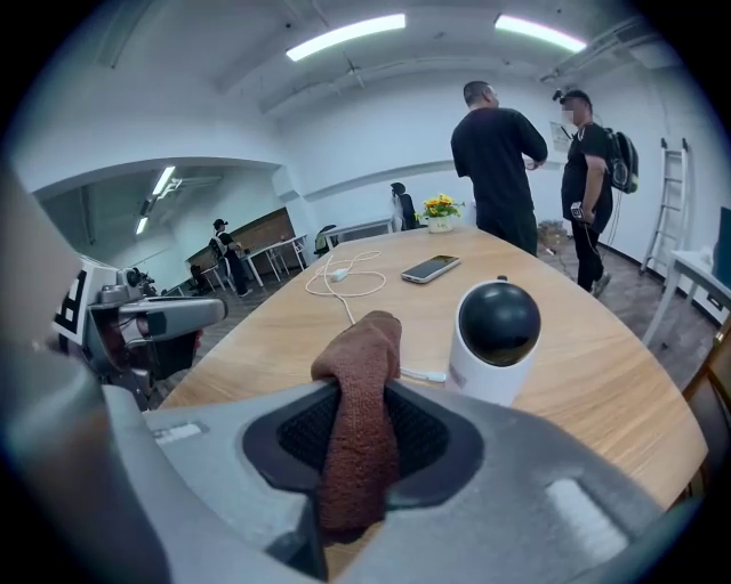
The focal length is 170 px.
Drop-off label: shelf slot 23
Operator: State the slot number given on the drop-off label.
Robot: Slot 23
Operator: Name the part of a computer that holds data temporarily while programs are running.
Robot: RAM
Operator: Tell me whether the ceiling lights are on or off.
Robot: They are on.
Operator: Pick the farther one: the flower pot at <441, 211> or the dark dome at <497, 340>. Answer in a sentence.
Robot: The flower pot is deeper.
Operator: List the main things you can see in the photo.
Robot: A wooden table with a brown cloth, a phone, a white cable, a white device with a black ball-shaped top and a pot of flowers, with people, a ladder and other tables around it.
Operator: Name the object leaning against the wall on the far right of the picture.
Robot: It is a ladder.
